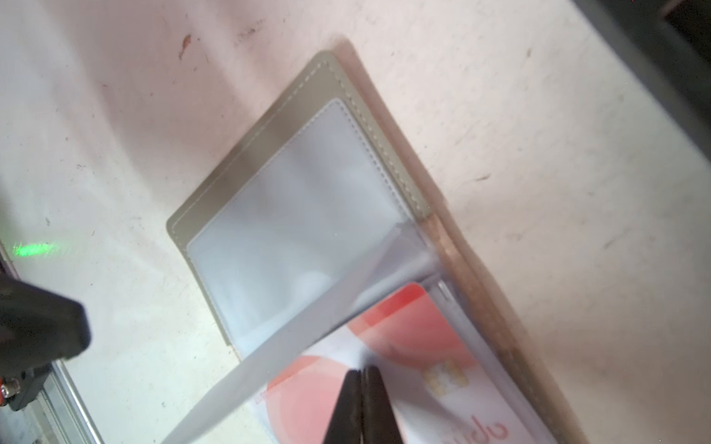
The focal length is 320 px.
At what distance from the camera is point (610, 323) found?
0.260 ft

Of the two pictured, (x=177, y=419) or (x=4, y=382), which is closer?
(x=177, y=419)

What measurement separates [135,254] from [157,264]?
17mm

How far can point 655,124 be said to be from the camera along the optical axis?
6.7 cm

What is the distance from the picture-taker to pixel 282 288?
0.407 feet

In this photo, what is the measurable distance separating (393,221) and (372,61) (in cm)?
4.6

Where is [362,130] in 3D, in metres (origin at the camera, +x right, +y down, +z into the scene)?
(0.002, -0.027, 0.097)

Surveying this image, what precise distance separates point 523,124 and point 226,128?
10.6 cm

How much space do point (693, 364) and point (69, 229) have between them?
28.0cm

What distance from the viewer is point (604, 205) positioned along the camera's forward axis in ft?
0.24

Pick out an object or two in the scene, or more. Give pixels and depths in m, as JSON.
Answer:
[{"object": "card holder", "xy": [257, 156], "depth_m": 0.119}, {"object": "red circle", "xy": [421, 334], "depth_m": 0.097}]

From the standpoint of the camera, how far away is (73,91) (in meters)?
0.17

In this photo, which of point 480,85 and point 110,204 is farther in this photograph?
point 110,204

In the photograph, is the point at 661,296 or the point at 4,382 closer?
the point at 661,296

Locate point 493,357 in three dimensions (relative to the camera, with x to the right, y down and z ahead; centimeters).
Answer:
(4.0, 3.6, 9.1)

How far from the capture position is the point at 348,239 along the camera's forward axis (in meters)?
0.11

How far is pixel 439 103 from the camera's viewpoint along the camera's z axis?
86 millimetres

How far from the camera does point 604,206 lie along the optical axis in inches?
2.93
